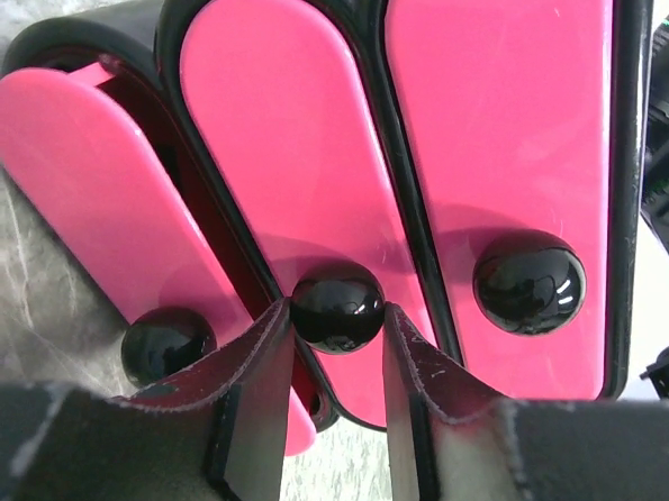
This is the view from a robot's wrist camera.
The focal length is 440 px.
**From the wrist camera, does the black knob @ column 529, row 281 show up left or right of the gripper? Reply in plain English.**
Horizontally, the black knob @ column 529, row 281 is offset from the gripper to the right.

